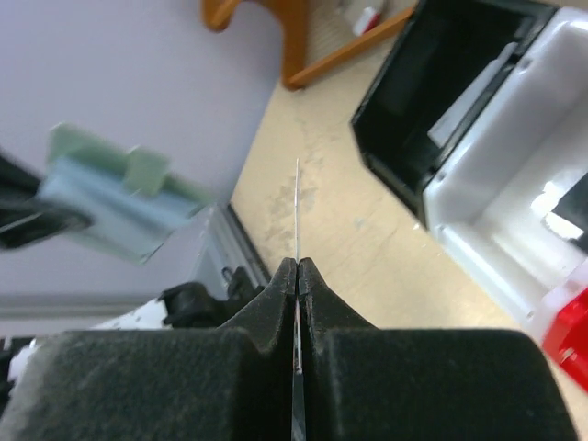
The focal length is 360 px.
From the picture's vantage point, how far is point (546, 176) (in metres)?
0.282

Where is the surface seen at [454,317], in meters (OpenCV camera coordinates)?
(0.143, 0.086, 0.333)

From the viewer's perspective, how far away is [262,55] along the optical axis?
65.5 cm

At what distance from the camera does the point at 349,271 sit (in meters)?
0.451

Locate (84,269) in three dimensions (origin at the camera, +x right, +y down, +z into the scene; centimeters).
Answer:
(-45.0, 9.3, 74.8)

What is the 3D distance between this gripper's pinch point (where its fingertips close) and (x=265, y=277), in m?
0.471

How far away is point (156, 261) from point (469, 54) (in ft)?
2.382

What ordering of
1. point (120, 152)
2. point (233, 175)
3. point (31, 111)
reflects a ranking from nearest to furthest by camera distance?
point (120, 152)
point (31, 111)
point (233, 175)

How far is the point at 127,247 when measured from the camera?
0.310m

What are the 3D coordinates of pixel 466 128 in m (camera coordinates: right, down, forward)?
(0.121, -0.071, 0.261)

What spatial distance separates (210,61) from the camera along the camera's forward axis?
0.624 meters

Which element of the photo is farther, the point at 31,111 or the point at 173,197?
the point at 31,111

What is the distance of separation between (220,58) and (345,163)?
327mm

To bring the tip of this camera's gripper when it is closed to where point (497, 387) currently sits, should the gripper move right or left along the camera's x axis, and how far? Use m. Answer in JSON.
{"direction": "right", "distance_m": 0.018}

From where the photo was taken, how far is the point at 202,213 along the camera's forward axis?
31.89 inches

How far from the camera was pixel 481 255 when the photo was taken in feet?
0.917

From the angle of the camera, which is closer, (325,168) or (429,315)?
(429,315)

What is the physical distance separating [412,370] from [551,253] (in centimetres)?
30.2

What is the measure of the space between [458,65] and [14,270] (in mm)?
814

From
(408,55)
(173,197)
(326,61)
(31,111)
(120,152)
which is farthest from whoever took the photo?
(31,111)

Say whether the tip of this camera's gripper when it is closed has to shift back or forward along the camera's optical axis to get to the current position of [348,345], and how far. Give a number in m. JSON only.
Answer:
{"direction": "back", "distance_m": 0.116}

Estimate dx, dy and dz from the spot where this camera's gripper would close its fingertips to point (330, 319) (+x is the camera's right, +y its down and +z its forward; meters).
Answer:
(0.008, 0.006, -0.066)

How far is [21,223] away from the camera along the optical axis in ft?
0.938

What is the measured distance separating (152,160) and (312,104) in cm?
38.5

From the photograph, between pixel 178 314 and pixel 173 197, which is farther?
pixel 178 314

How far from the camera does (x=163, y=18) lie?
558 mm

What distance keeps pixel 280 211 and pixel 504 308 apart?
1.262 feet
